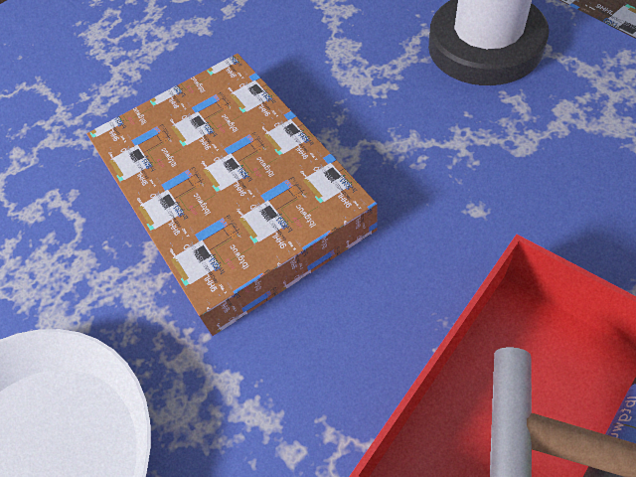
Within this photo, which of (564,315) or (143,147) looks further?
(143,147)

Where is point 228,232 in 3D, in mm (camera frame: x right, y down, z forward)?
(-91, -7, 588)

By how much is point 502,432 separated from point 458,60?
18.31 inches

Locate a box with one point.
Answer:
[233,190]

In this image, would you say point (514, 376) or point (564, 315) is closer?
point (514, 376)

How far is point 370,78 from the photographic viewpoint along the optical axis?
2.474 feet

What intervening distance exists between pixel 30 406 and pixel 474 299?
17.12 inches

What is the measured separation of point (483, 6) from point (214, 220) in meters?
0.390

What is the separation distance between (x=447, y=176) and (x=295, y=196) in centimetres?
18.3

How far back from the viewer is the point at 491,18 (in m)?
0.675

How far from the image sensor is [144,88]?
782 mm

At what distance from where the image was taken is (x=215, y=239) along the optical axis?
0.585 m

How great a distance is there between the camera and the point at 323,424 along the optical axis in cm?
53.5

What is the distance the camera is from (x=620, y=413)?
0.480 meters

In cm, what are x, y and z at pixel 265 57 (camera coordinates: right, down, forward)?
(-7.1, -24.7, 79.2)

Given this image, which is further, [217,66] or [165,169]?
[217,66]

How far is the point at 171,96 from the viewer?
0.694 metres

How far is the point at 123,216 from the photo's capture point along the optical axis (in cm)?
67.6
